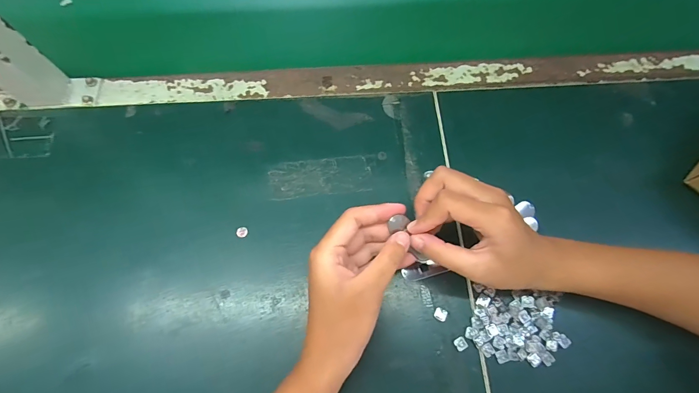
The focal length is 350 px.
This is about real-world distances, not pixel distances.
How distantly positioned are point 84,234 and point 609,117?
574 mm

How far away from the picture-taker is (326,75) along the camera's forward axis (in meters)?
0.413

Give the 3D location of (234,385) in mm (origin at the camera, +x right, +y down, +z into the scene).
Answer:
(-98, 162, 298)

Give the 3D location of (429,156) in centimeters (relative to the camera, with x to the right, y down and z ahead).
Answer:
(8.6, -4.3, 37.4)

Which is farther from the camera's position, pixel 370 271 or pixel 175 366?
pixel 175 366

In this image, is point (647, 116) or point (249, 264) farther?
point (647, 116)

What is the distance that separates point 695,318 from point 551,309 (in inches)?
4.36

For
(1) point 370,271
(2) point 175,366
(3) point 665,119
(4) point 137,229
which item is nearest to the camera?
(1) point 370,271

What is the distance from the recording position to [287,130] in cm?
38.4

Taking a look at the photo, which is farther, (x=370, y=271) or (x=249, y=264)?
(x=249, y=264)

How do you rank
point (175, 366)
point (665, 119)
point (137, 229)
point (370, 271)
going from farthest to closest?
point (665, 119) → point (137, 229) → point (175, 366) → point (370, 271)

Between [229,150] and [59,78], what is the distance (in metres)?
0.216

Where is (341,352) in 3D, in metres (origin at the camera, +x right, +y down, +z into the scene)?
(-0.006, 0.109, 0.242)

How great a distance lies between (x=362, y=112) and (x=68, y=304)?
1.124 feet

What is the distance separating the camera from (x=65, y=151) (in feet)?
1.223

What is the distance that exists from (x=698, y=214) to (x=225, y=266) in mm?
497

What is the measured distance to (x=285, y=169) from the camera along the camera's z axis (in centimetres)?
36.7

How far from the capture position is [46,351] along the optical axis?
0.308 meters

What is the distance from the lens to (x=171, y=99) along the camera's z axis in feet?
1.315

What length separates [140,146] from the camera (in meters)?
0.377

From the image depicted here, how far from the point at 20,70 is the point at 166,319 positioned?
29.1 centimetres

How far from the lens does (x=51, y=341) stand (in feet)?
1.021

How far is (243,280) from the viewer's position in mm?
327
